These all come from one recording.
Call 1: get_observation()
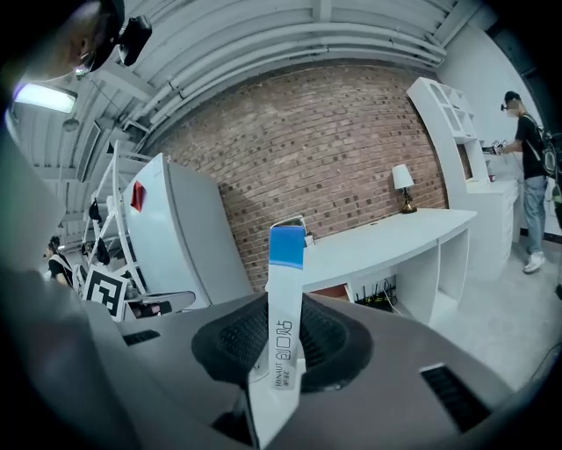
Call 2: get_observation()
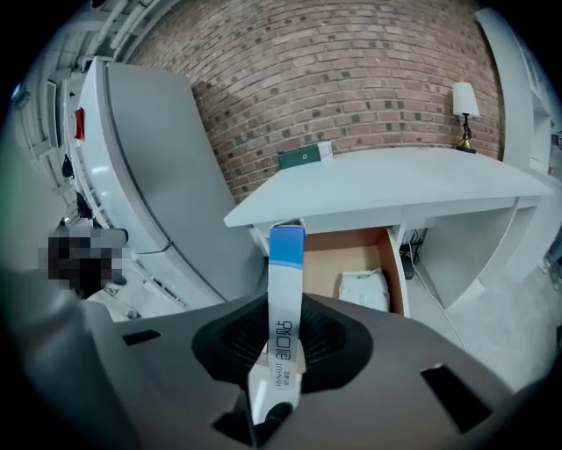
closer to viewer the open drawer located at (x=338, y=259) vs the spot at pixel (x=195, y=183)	the open drawer located at (x=338, y=259)
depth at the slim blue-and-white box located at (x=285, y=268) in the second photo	3.3 inches
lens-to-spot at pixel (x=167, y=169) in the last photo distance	16.7 inches
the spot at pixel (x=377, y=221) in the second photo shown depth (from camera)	8.1 inches
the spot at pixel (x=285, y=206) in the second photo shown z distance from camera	9.9 inches
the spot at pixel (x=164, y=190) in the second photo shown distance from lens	16.4 inches
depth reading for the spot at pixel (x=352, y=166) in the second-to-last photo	40.2 inches
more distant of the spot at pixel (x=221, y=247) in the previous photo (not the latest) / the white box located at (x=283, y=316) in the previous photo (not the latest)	the spot at pixel (x=221, y=247) in the previous photo (not the latest)
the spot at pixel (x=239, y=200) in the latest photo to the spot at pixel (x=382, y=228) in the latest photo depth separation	26.4 inches
